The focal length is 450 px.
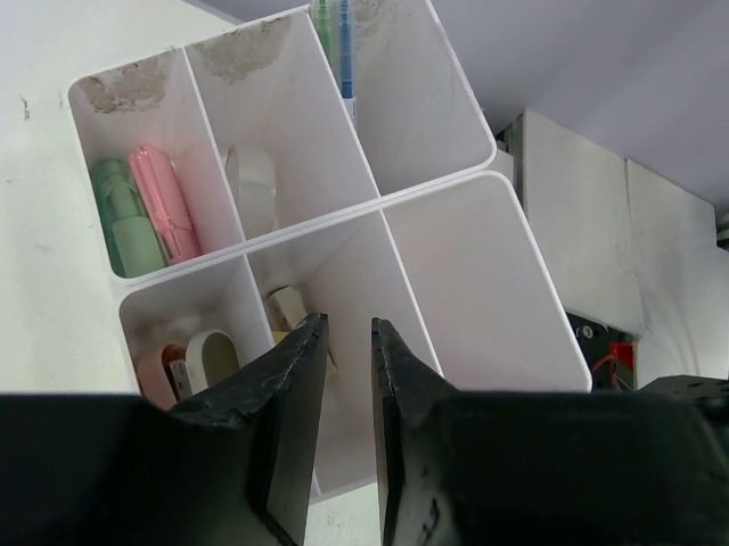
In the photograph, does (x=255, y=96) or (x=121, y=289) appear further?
(x=255, y=96)

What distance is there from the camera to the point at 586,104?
40.3cm

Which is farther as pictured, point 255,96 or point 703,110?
point 703,110

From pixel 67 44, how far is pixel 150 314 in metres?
0.184

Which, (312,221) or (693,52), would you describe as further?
(693,52)

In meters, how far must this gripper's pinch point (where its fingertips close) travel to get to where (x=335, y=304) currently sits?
0.079

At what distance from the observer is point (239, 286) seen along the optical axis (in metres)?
0.177

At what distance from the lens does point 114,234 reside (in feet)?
0.729

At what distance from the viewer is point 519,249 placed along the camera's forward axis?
0.179 m

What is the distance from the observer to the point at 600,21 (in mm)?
331

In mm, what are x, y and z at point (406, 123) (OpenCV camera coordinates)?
(20, -76, 220)

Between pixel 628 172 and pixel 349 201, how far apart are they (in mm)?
394

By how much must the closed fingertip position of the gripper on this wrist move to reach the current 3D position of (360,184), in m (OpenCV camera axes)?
(0.004, -0.054, 0.031)

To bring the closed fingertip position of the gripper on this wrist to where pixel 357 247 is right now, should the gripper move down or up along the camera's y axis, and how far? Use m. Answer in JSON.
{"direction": "up", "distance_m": 0.029}

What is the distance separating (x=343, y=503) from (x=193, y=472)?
219 millimetres

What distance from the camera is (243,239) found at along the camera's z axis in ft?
0.556

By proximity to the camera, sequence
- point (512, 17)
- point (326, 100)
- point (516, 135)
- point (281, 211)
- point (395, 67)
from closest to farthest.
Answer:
point (326, 100), point (395, 67), point (281, 211), point (512, 17), point (516, 135)

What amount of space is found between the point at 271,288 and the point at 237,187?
0.056 m

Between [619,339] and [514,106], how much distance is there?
0.228 m

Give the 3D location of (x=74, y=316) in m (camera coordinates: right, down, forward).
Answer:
(-0.143, 0.020, 0.219)

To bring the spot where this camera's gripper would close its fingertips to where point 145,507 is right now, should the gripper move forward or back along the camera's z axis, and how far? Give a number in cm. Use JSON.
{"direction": "back", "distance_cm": 10.7}

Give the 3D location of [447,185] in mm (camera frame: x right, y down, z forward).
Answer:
(32, -36, 175)

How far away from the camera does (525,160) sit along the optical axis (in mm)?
394

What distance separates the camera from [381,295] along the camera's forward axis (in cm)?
18.8

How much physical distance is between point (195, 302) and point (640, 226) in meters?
0.425

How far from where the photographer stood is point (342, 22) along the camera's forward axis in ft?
0.636

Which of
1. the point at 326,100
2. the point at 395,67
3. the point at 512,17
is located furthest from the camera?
the point at 512,17
